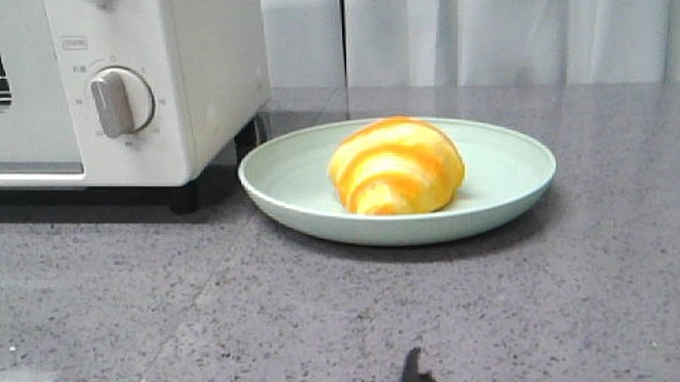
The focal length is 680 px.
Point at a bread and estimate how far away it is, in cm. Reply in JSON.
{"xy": [397, 166], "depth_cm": 38.3}
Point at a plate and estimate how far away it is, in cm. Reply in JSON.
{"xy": [508, 166], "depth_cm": 45.7}
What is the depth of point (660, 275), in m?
0.340
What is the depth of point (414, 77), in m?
0.743
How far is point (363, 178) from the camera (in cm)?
38.2
